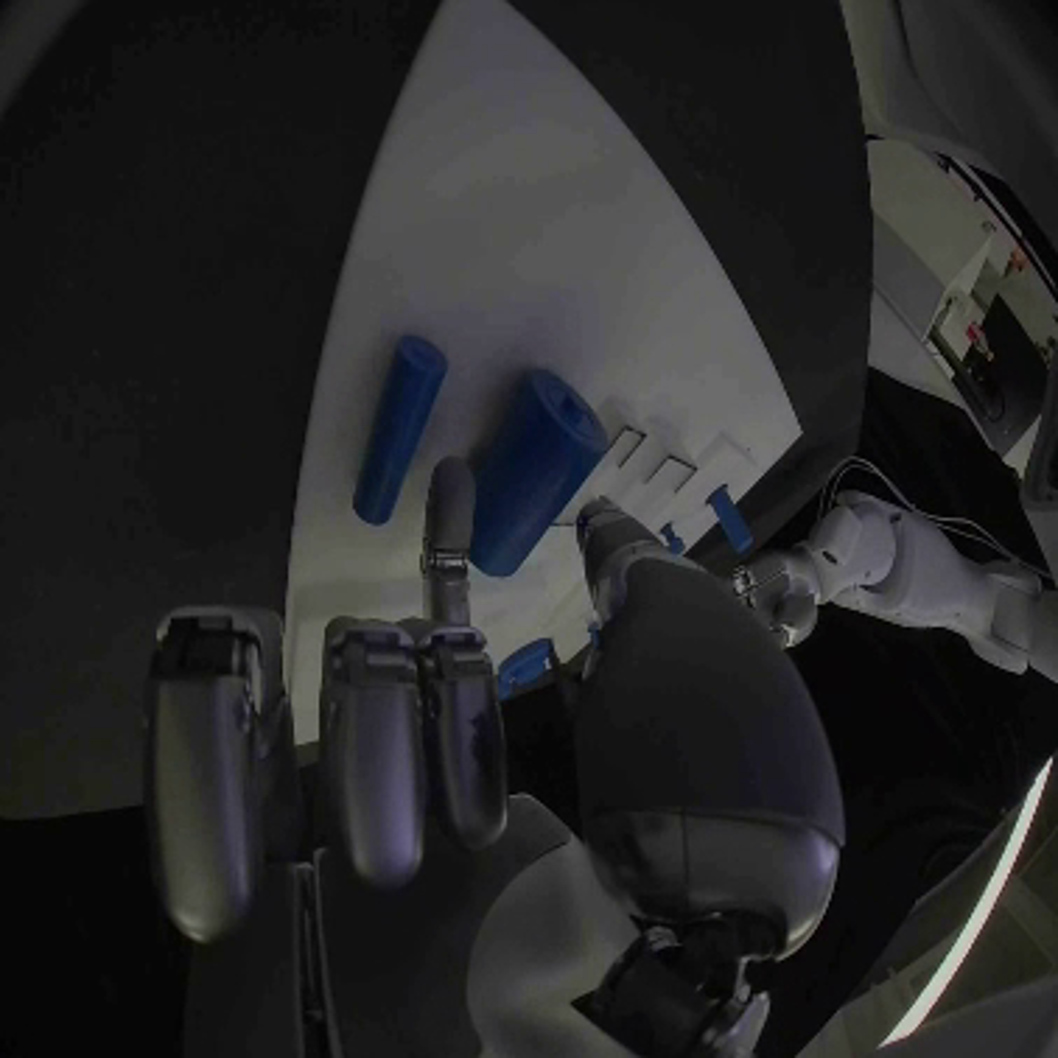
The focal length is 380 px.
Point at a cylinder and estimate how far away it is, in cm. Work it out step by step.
Position in the image: (549, 440)
Endpoints: (489, 451), (564, 506)
Size in the image = √((564 - 489)² + (506 - 451)²) = 93 px
Real size ≈ 2.8 cm
Distance from the camera = focal length · real size / size in the image = 380 · 2.8 / 93 = 11.4 cm
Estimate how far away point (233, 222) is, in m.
0.05
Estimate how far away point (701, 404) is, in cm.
17.0
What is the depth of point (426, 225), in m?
0.07
